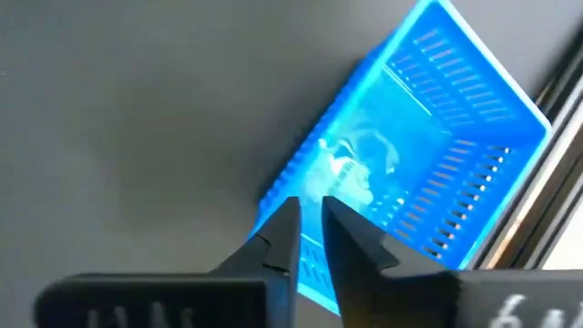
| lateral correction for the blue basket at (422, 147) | right |
